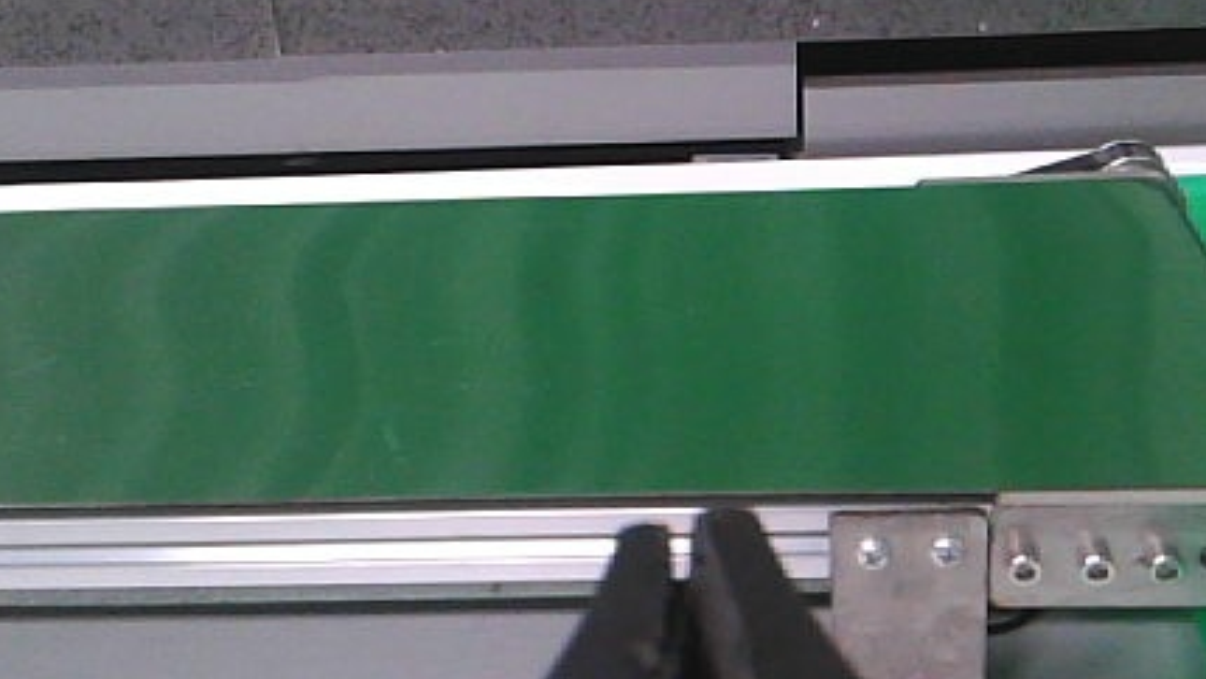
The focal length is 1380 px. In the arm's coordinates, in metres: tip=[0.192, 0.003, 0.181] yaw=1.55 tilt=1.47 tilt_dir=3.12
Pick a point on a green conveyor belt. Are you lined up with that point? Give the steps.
Green conveyor belt: at (492, 346)
Where the gripper would land, going straight down: below the picture
Offset right in the picture ~ -0.055 m
Offset up in the picture ~ 0.221 m
Picture right, in the arm's axes = (cos(yaw), sin(yaw)) = (cos(1.55), sin(1.55)) = (0.021, 1.000)
Picture up, in the arm's axes = (-sin(yaw), cos(yaw)) = (-1.000, 0.021)
Move = offset right * picture right + offset up * picture up = -0.055 * (0.021, 1.000) + 0.221 * (-1.000, 0.021) = (-0.222, -0.050) m
New position = tip + move = (0.192, 0.003) + (-0.222, -0.050) = (-0.030, -0.047) m
Length of the move = sqrt((-0.222)**2 + (-0.050)**2) = 0.228 m
Lined up (within 0.02 m)? 0.228 >= 0.02, so no
